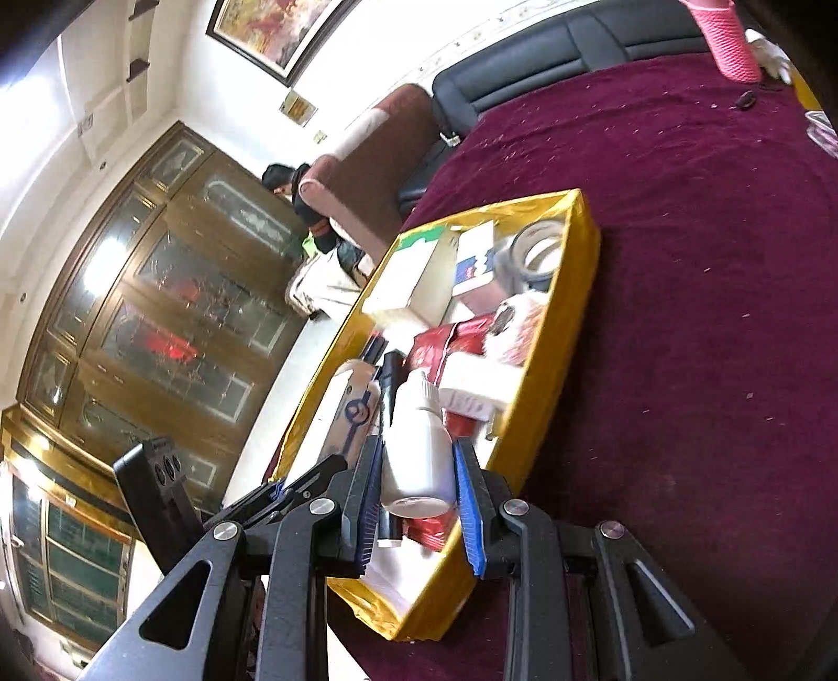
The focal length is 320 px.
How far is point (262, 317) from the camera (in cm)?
282.4
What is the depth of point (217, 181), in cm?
236.1
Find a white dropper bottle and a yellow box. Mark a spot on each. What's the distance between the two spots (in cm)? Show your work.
White dropper bottle: at (417, 476), depth ≈ 10.0 cm
Yellow box: at (432, 613), depth ≈ 12.9 cm
Offset across the image ≈ 9.4 cm
Depth offset = 12.9 - 10.0 = 2.9 cm
Total distance = √(offset across the image² + depth offset²) = √(9.4² + 2.9²) = 9.8 cm
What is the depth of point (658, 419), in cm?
12.8
